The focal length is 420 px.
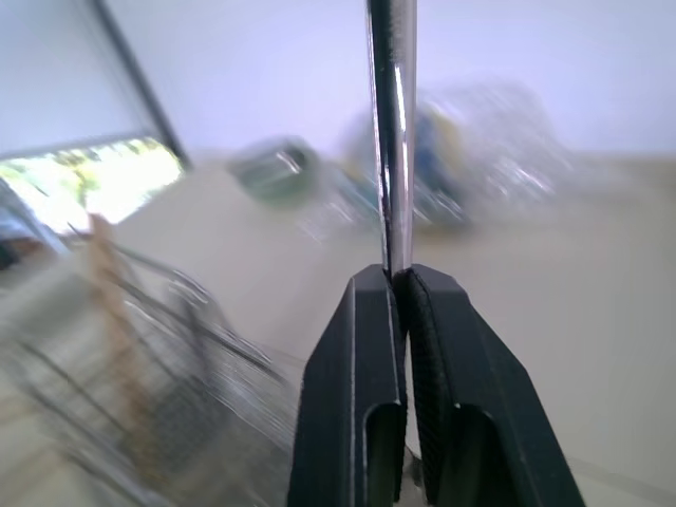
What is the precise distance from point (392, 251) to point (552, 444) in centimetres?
4.8

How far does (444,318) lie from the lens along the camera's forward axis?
0.071 m

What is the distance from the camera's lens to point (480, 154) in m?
0.450

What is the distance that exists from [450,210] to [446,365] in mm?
416

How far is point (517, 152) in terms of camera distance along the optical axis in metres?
0.431

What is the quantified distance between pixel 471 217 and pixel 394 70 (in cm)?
40.4

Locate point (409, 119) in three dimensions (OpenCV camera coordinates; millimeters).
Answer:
(15, -26, 82)

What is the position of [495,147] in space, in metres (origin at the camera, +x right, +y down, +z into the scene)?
(0.173, -0.113, 0.441)

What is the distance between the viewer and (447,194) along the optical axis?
46.0 cm

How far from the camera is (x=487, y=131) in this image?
0.449m

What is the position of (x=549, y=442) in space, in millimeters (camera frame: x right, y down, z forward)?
(30, 26, 57)

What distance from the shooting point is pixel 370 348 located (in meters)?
0.066

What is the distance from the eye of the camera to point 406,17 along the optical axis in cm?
7.6

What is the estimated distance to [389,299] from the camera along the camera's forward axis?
7.7 centimetres

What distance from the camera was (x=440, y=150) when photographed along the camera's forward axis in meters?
0.481
